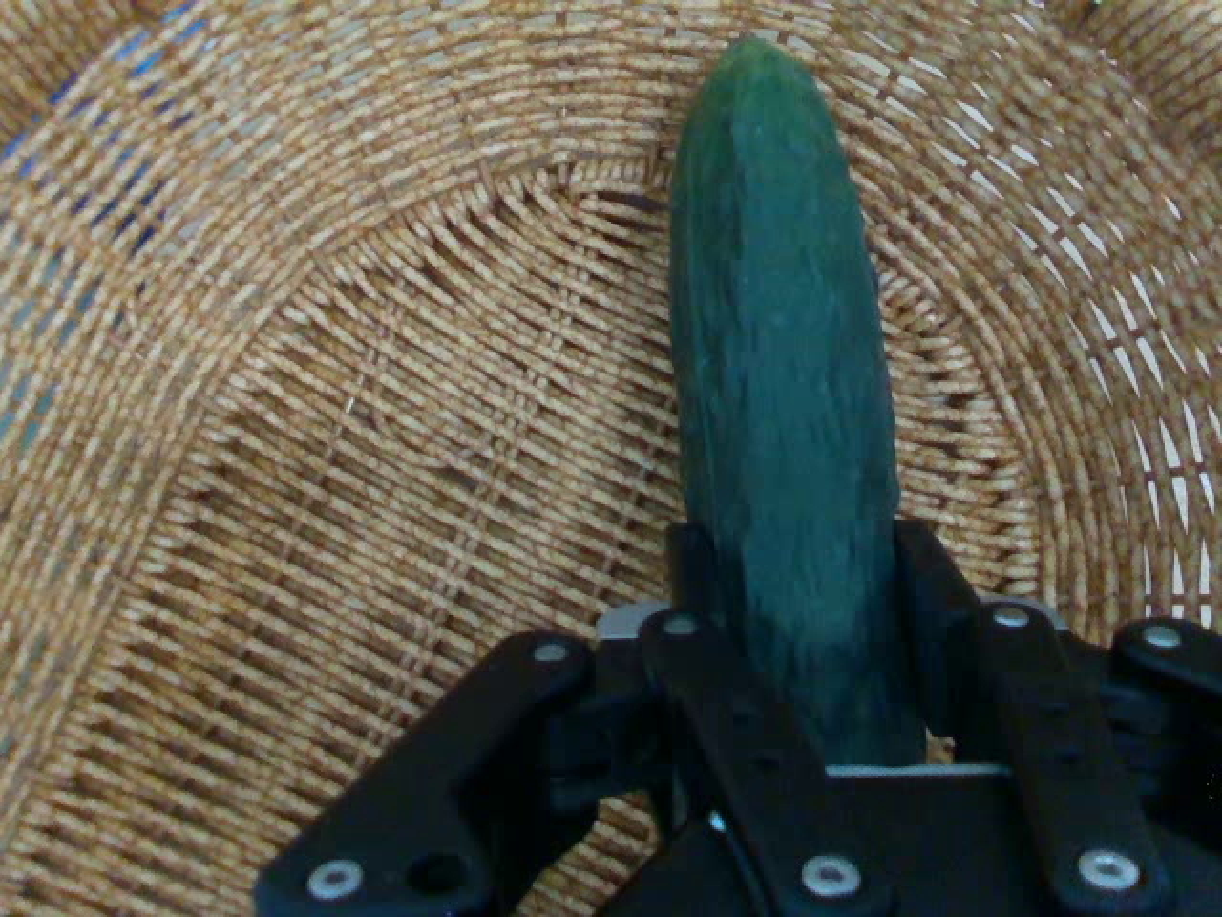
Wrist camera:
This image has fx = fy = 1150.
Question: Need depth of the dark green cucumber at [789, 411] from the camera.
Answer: 18.1 centimetres

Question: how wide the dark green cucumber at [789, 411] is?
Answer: 3.5 centimetres

